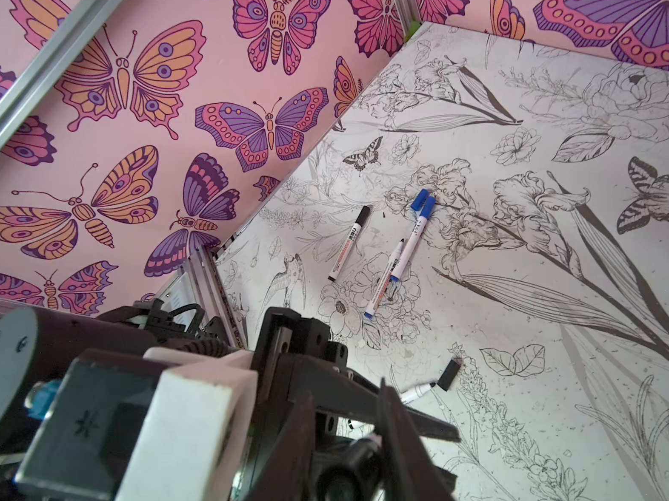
**Less than 40 centimetres from the camera: is that where the black-capped pen located at (347, 246) is?**
No.

**Give me the range from the camera to the worktop located at (563, 414). (in cm)**
Approx. 29.1 centimetres.

**Need depth of the fitted black cap located at (364, 212) from the camera. (in cm)**
Approx. 50.2 centimetres.

**quick q: the part-hidden pen located at (417, 389) under 22 centimetres from the cam?**
No.

**Point (284, 14) and the loose black cap located at (448, 373): which is further from the camera?**
Point (284, 14).

**Give the depth of the blue-capped pen located at (414, 235) relative to the camera. (in cm)**
Approx. 43.5 centimetres.

**How far does the blue-plugged pen located at (378, 294) lie from the point of view of this shot in cm?**
Approx. 43.2 centimetres.

**How far back from the lens is point (126, 407) in cm?**
Approx. 7.7 centimetres.

